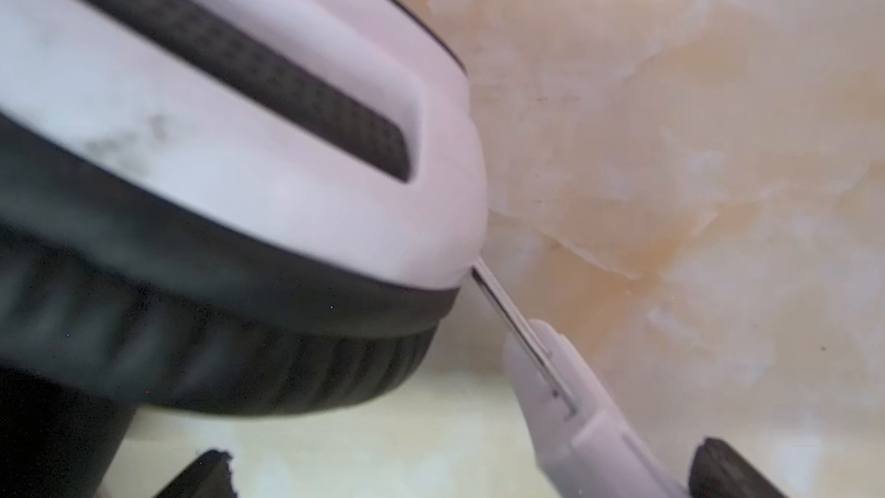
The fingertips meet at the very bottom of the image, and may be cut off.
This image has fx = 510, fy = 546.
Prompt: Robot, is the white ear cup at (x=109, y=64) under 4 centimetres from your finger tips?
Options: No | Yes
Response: No

